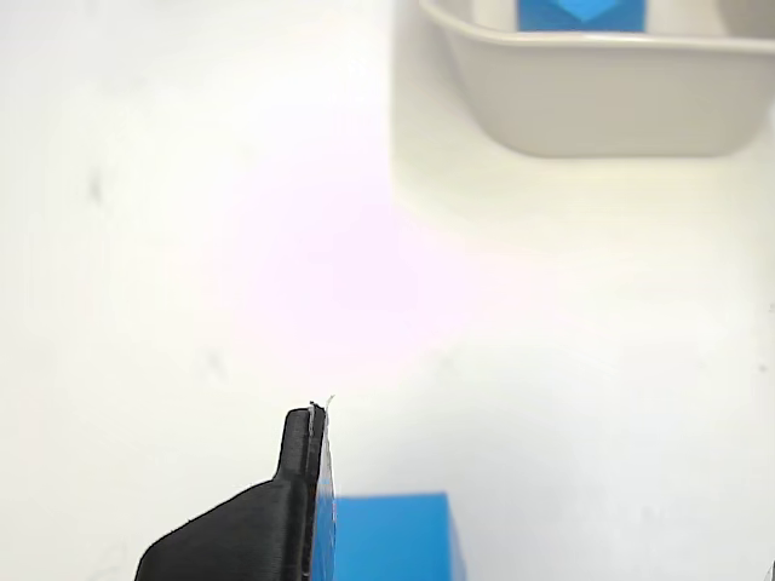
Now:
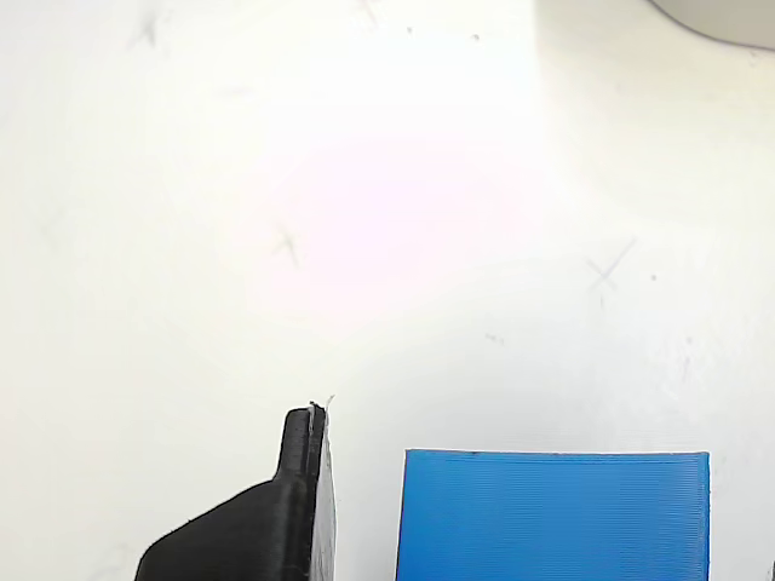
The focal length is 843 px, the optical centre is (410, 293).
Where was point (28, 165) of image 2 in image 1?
[35, 314]
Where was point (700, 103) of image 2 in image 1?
[524, 233]
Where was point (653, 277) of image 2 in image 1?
[481, 374]
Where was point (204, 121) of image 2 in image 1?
[161, 279]
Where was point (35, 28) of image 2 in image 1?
[26, 200]
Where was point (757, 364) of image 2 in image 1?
[561, 430]
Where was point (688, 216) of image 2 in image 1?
[509, 325]
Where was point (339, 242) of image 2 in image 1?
[260, 366]
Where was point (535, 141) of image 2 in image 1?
[395, 279]
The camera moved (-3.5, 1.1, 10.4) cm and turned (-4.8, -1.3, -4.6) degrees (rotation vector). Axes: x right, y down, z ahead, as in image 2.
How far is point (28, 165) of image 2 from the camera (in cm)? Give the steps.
Same point in image 1: (35, 314)
Lens distortion: too large to triangulate
Depth ≈ 27.0 cm
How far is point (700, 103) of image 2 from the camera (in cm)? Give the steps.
Same point in image 1: (524, 233)
Lens distortion: too large to triangulate
Depth ≈ 25.5 cm
